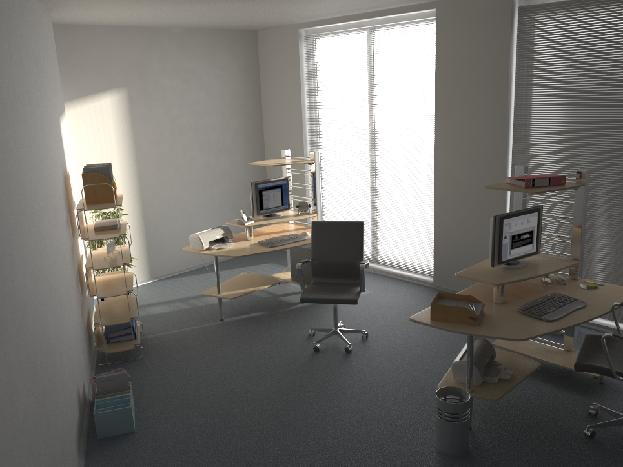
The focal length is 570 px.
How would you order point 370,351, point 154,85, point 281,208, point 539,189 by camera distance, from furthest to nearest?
point 154,85 → point 281,208 → point 370,351 → point 539,189

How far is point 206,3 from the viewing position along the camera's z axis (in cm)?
502

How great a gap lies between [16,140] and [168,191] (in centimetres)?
415

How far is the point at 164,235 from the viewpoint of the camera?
7114 mm

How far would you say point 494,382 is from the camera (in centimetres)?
380

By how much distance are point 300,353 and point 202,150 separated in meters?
3.41

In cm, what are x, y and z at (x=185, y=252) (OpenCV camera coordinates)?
(-162, 25, 736)

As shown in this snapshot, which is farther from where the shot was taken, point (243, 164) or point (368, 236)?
point (243, 164)

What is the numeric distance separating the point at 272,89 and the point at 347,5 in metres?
2.25

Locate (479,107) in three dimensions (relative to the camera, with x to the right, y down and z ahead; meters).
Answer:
(1.62, -1.22, 5.56)

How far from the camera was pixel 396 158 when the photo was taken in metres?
6.50

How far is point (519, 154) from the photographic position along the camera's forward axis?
214 inches

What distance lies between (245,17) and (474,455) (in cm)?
480

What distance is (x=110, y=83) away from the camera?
6353 millimetres

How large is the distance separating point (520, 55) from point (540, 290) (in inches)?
91.5

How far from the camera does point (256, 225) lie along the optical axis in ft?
19.4

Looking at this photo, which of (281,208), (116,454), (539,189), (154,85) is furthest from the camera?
(154,85)

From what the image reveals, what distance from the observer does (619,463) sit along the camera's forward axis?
3402mm

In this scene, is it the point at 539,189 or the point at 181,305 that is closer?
the point at 539,189

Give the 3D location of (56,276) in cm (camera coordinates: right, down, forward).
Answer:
(-163, 27, 363)

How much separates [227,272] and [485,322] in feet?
13.8

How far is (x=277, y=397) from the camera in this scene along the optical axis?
429 centimetres

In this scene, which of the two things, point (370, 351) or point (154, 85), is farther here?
point (154, 85)
